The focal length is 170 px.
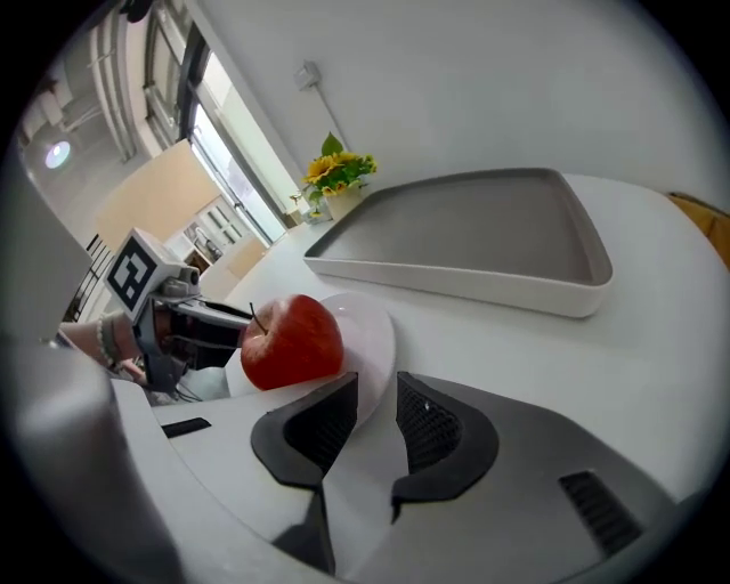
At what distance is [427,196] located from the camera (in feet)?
0.930

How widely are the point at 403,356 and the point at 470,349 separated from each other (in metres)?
0.049

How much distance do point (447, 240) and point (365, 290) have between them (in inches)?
4.41

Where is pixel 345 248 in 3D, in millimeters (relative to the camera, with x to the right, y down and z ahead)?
(-44, -71, 282)

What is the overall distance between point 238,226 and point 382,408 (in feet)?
6.044

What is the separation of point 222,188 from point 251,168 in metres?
0.852

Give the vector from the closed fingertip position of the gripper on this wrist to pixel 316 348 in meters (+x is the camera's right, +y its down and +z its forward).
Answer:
(-0.029, -0.015, 0.000)

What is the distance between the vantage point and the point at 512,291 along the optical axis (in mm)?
99

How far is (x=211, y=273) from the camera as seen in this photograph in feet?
3.701

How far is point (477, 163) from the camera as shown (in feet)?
1.229

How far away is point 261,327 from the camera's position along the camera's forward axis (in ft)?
0.361

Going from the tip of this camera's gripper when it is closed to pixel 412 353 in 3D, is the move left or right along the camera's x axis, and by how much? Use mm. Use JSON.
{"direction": "right", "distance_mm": 38}

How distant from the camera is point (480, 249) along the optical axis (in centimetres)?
15.3

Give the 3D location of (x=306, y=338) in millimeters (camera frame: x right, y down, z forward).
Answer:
(-40, 29, 99)

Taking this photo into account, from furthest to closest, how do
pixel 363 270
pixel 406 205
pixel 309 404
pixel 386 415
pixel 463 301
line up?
1. pixel 406 205
2. pixel 363 270
3. pixel 463 301
4. pixel 386 415
5. pixel 309 404

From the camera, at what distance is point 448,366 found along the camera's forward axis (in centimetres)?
10.6

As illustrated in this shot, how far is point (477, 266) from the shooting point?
0.468 ft

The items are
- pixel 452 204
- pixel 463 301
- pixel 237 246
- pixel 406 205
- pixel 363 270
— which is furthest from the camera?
pixel 237 246

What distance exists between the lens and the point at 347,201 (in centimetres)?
40.4

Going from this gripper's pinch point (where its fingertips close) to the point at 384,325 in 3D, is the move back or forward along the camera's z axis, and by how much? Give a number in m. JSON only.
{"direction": "forward", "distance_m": 0.033}

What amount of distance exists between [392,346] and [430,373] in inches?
1.31

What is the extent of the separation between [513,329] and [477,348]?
0.099ft

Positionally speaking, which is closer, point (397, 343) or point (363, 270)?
point (397, 343)

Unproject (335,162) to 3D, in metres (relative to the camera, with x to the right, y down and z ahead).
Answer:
(-0.083, -0.298, 0.342)

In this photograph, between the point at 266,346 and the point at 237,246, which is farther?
the point at 237,246

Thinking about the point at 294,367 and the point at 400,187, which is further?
the point at 400,187

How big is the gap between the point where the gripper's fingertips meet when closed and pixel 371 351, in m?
0.031
